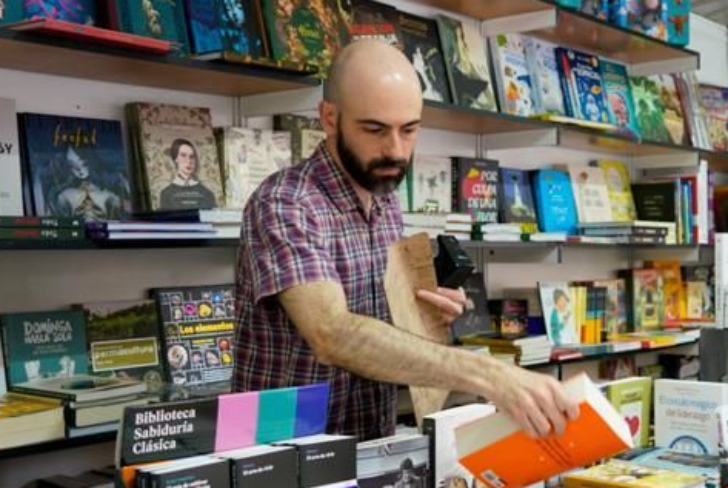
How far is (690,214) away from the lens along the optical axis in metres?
5.11

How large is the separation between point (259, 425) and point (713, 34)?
5.21m

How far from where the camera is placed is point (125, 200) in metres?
3.01

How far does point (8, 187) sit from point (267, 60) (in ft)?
2.50

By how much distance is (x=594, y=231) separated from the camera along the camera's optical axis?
4.56m

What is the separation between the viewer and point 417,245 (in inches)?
91.5

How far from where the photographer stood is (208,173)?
318 cm

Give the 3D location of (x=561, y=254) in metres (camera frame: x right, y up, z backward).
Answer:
(0.92, -0.05, -4.66)

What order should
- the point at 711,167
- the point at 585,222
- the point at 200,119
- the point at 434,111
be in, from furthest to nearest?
the point at 711,167 > the point at 585,222 > the point at 434,111 > the point at 200,119

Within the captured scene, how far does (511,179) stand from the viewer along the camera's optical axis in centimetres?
446

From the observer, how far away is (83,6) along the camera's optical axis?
3003 mm

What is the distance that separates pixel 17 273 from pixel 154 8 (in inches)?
33.1

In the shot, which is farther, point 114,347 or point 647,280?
point 647,280

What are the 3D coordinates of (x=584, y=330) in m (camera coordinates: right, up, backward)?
(1.02, -0.40, -4.58)

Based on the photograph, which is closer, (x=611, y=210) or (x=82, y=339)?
(x=82, y=339)

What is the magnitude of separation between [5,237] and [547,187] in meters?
2.69

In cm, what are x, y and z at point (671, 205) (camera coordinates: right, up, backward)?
(161, 20, -512)

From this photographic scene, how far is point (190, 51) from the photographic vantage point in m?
3.12

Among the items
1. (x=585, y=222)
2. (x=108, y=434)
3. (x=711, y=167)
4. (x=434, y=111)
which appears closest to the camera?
(x=108, y=434)

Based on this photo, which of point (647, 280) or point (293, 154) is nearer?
point (293, 154)

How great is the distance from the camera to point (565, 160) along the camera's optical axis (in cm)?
501

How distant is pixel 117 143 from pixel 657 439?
1.75 m

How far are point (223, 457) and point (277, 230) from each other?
81 cm
